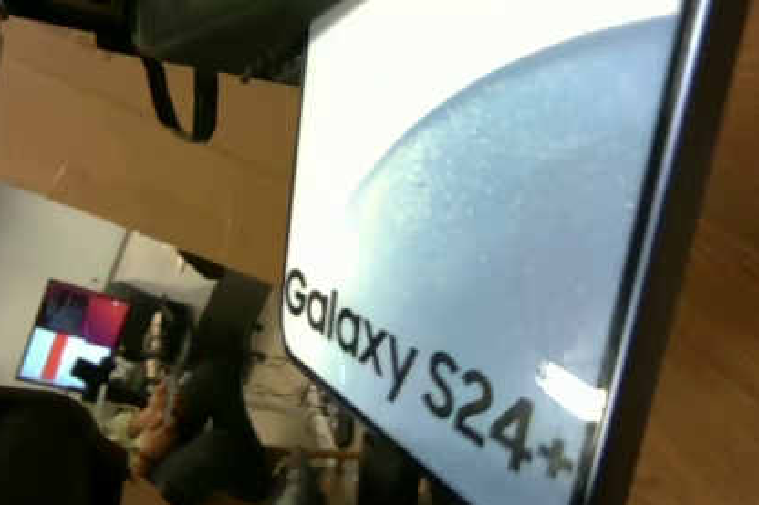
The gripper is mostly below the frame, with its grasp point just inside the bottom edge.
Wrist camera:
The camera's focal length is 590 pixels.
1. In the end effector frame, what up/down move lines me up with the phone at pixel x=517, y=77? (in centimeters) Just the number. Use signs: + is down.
-6.5
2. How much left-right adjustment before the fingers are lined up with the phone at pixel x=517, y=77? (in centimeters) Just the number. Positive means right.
1.5
